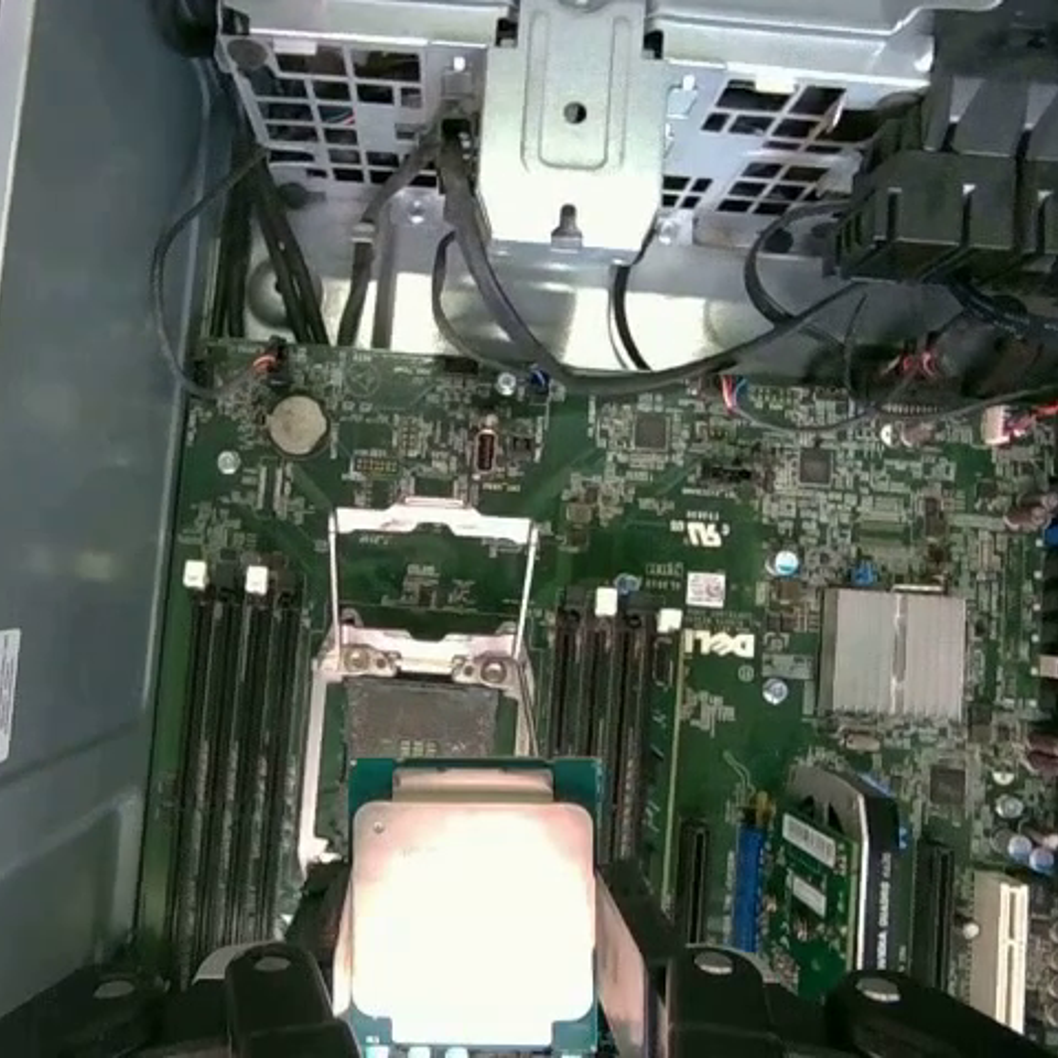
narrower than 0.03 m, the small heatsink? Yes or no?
No.
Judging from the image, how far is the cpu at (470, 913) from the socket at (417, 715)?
0.145 m.
